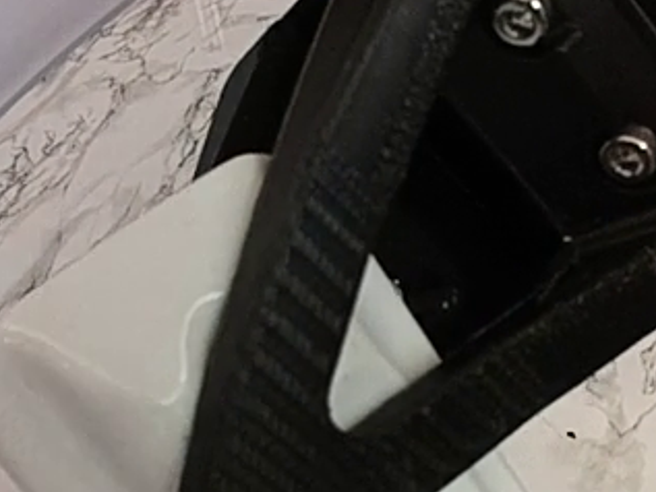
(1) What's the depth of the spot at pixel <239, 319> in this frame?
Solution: 62 millimeters
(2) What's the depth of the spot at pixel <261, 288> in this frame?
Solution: 62 millimeters
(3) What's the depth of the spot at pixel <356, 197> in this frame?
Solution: 66 millimeters
